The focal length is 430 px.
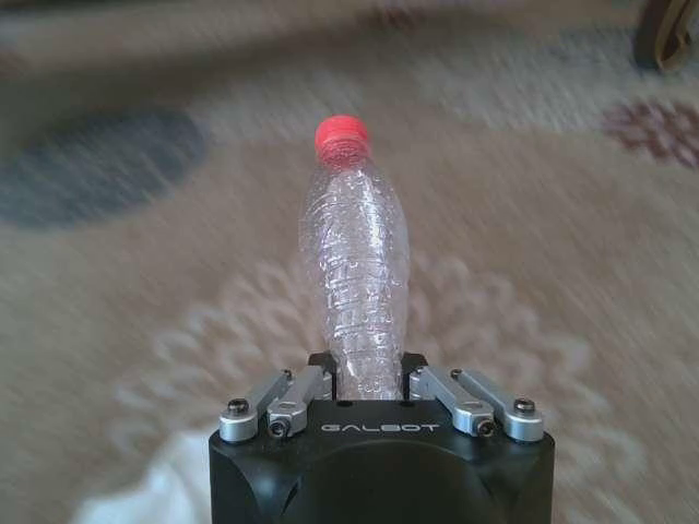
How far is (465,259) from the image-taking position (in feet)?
1.61

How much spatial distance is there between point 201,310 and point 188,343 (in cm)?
4.3

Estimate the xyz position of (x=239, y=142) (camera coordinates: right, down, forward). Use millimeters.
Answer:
(-176, -206, 718)

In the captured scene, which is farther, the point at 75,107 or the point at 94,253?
the point at 75,107

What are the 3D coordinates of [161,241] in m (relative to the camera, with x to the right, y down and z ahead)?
(-0.236, -0.030, 0.551)

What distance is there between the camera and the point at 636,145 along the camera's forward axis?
63.6 cm

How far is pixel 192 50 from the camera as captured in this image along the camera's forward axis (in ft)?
3.50

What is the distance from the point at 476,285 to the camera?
1.517 ft

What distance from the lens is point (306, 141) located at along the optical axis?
70.6 centimetres

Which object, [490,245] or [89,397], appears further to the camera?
[490,245]

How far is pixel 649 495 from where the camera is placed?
0.31 meters

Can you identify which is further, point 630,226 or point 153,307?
point 630,226

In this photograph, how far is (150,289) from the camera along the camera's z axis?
0.49m

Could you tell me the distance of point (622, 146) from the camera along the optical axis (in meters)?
0.64

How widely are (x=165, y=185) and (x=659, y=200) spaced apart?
2.236ft

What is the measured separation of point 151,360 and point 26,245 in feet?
0.98

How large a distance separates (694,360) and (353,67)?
803mm

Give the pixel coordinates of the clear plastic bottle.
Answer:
(356, 286)
